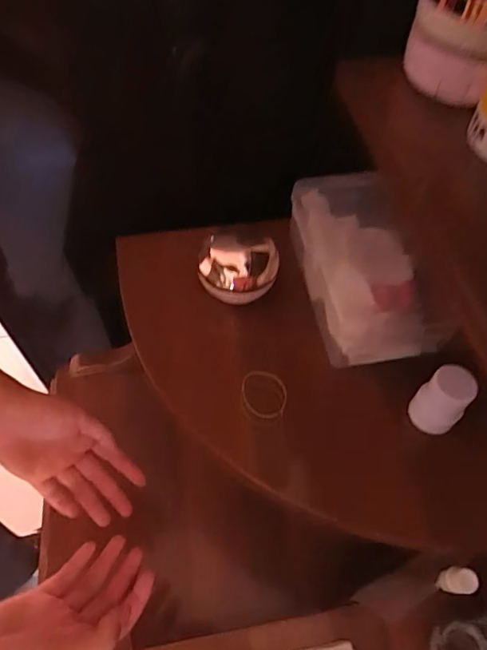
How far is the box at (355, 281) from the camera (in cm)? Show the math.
Edge pixels: (330, 175), (389, 361)
Physical span ≈ 18.0 cm
Span in the image = √((389 − 330)² + (361 − 175)²) = 195 px
Focal length ≈ 480 px
Distance = focal length × physical span ÷ span in the image = 480 × 18.0 ÷ 195 = 44.3 cm
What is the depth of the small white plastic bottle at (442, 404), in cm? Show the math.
Edge pixels: (466, 369), (420, 431)
Physical span ≈ 6.1 cm
Span in the image = √((466 − 420)² + (431 − 369)²) = 77 px
Distance = focal length × physical span ÷ span in the image = 480 × 6.1 ÷ 77 = 38.0 cm
